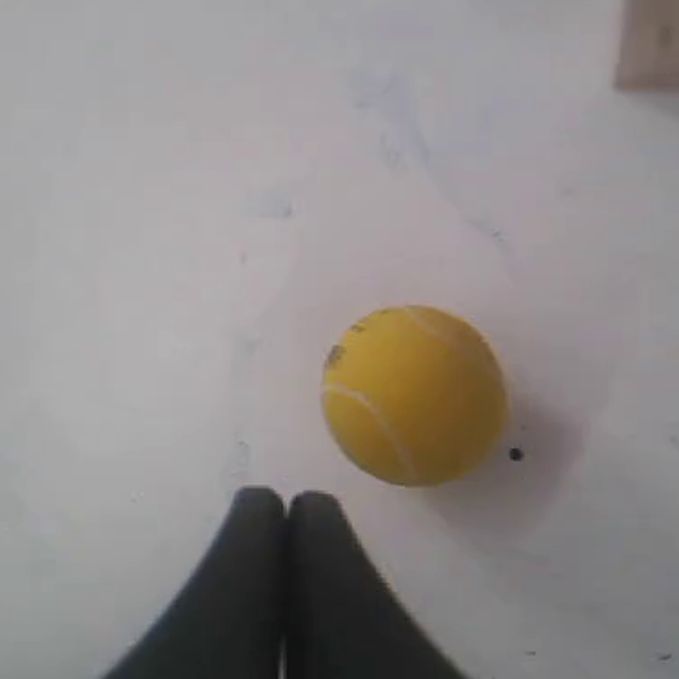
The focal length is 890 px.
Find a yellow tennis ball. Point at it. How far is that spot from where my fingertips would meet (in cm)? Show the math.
Where the fingertips would meet: at (282, 560), depth ≈ 12.0 cm
Yellow tennis ball: at (411, 394), depth ≈ 26.6 cm
Ahead = object depth - fingertip depth = 26.6 - 12.0 = 14.6 cm
Right of the fingertips ≈ 3.8 cm
Down from the fingertips ≈ -1.0 cm
Distance = √(ahead² + right² + down²) = √(14.6² + 3.8² + (-1.0)²) = 15.1 cm
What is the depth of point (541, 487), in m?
0.305
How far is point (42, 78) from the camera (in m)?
0.412
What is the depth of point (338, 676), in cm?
7.5
